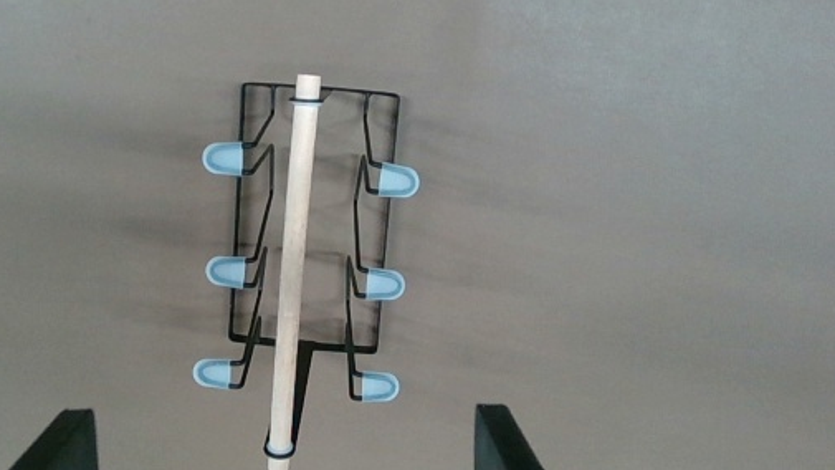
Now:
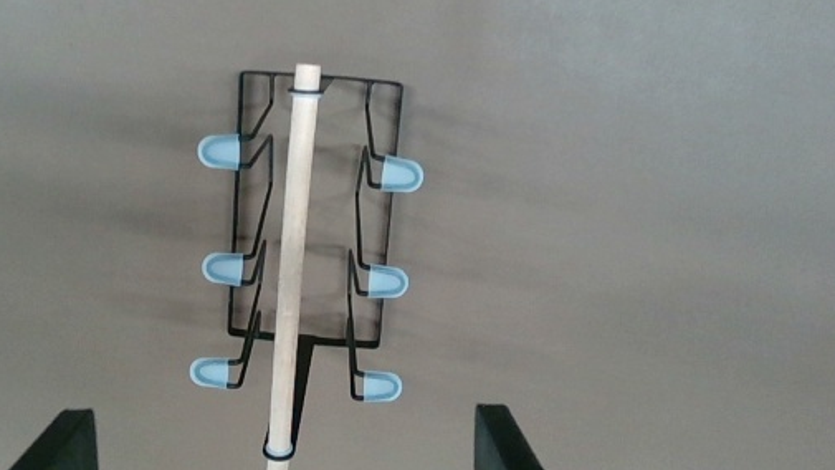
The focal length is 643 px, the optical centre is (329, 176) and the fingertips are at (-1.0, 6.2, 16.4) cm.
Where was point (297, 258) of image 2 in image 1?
[297, 260]
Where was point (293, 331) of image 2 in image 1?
[293, 332]
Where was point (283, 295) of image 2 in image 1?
[284, 296]
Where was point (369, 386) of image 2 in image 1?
[367, 386]
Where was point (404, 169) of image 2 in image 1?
[401, 175]
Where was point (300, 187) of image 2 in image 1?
[301, 192]
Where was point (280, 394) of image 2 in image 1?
[281, 393]
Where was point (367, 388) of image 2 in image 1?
[366, 388]
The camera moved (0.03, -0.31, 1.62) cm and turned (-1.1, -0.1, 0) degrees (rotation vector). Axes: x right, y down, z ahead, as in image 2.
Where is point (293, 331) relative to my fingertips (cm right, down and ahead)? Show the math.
Same point in image 1: (293, 332)
Lens distortion: small
Corrected for the turn = (293, 332) rotated by (1.1, 0.1, 0) degrees = (294, 319)
Disparity in y = 319 − 331 = -12 px
Pixels from centre = 319 − 176 = 143 px
Depth = (focal length × move down − pixels from centre × move ahead) / disparity = (643 × (-0.31) − 143 × 1.62) / (-12) = (-199.33 − 231.66) / (-12) = -430.99 / (-12) = 35.9 cm
Right of the camera = (x − centre x) × depth / focal length = (293 − 329) × 35.9 / 643 = -2.0 cm
Down from the camera = (y − centre y) × depth / focal length = (331 − 176) × 35.9 / 643 = 8.7 cm
From the fingertips = (right, down, depth) − fingertips = (-2.0, 8.7, 35.9) − (-1.0, 6.2, 16.4) = (-1.0, 2.5, 19.5) cm
Between the fingers? no
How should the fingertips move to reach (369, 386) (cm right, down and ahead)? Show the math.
Same point in image 1: (367, 386)
Lens distortion: small, but the point shifts too little to triangulate reliably
Estimated depth ≈ 40.7 cm
Right of the camera = (x − centre x) × depth / focal length = (369 − 329) × 40.7 / 643 = 2.5 cm
Down from the camera = (y − centre y) × depth / focal length = (386 − 176) × 40.7 / 643 = 13.3 cm
From the fingertips = (right, down, depth) − fingertips = (2.5, 13.3, 40.7) − (-1.0, 6.2, 16.4) = (3.5, 7.1, 24.3) cm
Between the fingers? no
